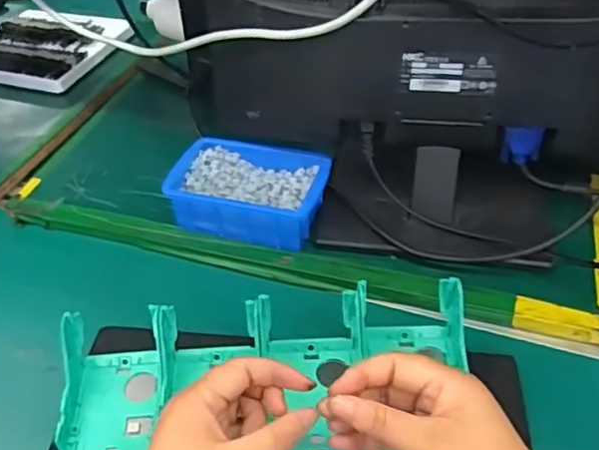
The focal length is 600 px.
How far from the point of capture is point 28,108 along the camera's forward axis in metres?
0.81

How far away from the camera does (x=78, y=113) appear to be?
2.601 feet

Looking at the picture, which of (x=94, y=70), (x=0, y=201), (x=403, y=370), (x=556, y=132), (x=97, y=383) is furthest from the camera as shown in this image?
(x=94, y=70)

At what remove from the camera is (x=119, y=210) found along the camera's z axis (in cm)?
61.2

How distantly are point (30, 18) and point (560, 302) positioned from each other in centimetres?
87.8

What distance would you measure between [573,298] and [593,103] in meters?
0.16

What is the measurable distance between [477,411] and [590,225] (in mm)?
314

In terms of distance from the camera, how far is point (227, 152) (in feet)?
2.05

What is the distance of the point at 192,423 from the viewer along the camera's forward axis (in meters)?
0.33

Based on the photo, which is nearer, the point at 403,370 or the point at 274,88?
the point at 403,370

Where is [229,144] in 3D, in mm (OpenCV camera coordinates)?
(-75, -85, 629)

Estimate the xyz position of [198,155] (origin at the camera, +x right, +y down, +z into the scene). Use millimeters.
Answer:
(-105, -72, 613)

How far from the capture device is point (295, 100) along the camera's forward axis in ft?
1.85

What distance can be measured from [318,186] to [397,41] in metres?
0.14

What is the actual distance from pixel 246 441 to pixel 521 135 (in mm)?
373

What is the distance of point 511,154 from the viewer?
56.5 cm

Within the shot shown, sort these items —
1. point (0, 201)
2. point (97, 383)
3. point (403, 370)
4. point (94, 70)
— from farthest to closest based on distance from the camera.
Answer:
point (94, 70) > point (0, 201) > point (97, 383) > point (403, 370)

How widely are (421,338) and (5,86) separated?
69.5 centimetres

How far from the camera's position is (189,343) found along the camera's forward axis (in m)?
0.49

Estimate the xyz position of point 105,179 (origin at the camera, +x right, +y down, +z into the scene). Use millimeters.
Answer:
(-225, -53, 676)

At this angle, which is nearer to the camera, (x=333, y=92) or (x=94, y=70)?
(x=333, y=92)

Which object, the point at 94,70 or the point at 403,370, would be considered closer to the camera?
the point at 403,370

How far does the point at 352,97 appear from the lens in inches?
21.37
